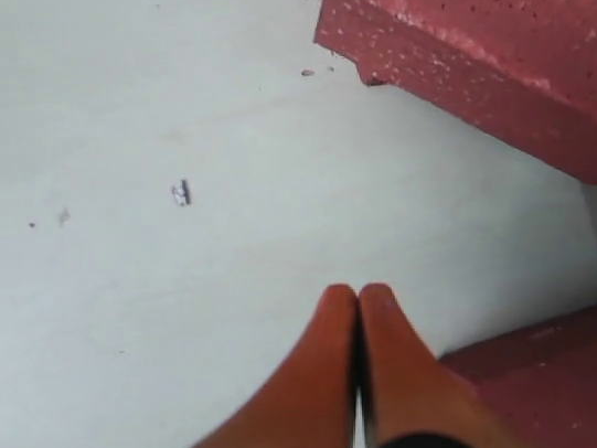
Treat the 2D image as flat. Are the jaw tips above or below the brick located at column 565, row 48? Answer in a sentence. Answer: In the 2D image, the jaw tips are below the brick located at column 565, row 48.
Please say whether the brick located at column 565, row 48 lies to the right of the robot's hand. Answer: Yep.
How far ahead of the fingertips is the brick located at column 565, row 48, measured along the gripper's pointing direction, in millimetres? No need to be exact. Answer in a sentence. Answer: Measured along the approach axis, the fingertips are short of the brick located at column 565, row 48 by 60 mm.
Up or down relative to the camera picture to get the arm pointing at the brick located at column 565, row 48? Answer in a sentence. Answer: To point right at the brick located at column 565, row 48, the image-frame shift for the gripper is up.
